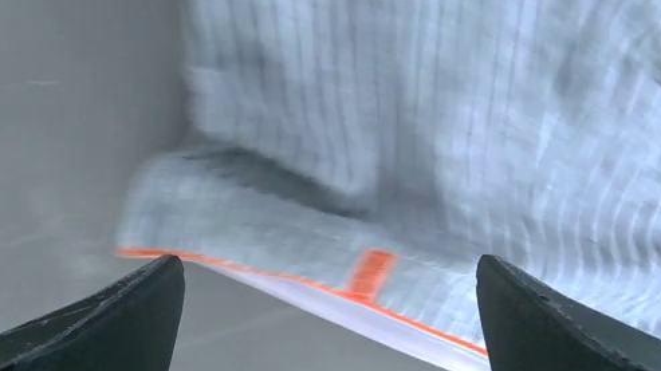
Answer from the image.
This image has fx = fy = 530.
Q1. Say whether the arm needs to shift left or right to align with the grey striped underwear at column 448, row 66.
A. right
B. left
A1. A

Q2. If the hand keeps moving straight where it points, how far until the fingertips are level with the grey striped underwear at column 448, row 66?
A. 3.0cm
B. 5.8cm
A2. B

